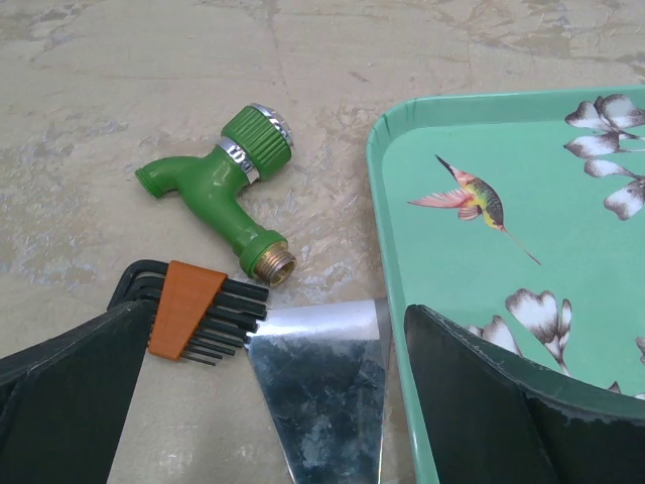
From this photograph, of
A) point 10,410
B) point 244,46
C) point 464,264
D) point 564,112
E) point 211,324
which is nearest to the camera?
point 10,410

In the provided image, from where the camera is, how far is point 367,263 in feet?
0.776

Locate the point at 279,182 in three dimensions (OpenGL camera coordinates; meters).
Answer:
(-0.026, 0.036, -0.259)

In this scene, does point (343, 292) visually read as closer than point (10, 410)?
No

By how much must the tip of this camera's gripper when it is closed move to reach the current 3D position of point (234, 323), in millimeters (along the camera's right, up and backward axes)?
(-28, -16, -69)

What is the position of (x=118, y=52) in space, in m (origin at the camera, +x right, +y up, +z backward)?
(-0.149, 0.137, -0.305)

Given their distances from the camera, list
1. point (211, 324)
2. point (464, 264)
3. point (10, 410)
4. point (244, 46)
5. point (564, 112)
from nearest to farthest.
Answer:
point (10, 410) → point (211, 324) → point (464, 264) → point (564, 112) → point (244, 46)

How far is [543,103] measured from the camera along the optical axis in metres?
0.278

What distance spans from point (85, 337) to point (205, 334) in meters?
0.107

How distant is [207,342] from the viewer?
21.3cm

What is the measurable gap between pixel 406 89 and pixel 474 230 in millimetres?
114

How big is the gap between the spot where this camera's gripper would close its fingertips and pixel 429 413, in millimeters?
57

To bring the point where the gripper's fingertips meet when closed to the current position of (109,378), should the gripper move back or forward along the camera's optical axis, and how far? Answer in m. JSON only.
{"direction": "back", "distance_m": 0.033}

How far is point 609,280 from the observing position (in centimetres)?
23.4

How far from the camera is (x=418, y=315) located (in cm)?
13.6

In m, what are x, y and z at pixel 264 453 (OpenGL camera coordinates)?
(-0.026, -0.095, -0.192)

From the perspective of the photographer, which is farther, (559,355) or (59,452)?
(559,355)

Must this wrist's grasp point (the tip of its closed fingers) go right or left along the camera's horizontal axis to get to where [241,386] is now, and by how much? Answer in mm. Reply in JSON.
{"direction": "left", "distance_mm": 23}

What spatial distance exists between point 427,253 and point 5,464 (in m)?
0.201

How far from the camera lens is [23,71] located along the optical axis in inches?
11.59

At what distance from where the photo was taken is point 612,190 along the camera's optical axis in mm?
260

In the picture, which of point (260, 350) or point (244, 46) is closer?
point (260, 350)

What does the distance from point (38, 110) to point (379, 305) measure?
0.842 feet

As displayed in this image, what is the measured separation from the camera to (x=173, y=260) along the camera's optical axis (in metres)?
0.223

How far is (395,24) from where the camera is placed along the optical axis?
326 mm

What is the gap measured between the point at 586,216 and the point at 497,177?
2.05 inches

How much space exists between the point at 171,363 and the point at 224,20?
0.837 feet
